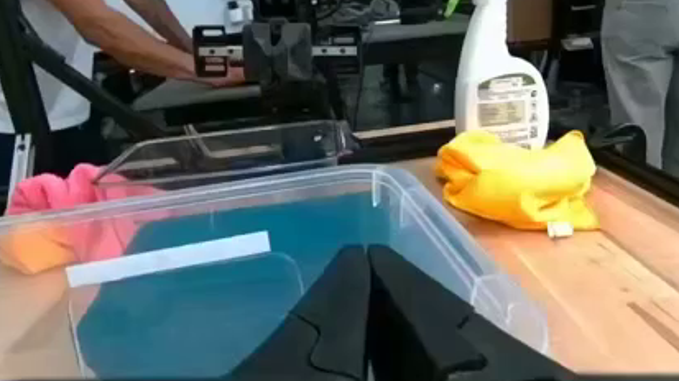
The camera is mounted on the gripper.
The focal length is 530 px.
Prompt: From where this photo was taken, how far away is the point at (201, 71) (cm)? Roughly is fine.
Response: 57cm

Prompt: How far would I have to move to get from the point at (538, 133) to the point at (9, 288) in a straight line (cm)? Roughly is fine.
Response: 60cm

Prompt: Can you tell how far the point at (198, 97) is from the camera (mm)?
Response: 1130mm

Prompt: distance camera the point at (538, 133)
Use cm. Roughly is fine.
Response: 68cm

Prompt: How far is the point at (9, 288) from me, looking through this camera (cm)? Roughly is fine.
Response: 27cm

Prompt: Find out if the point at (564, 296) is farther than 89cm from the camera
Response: no

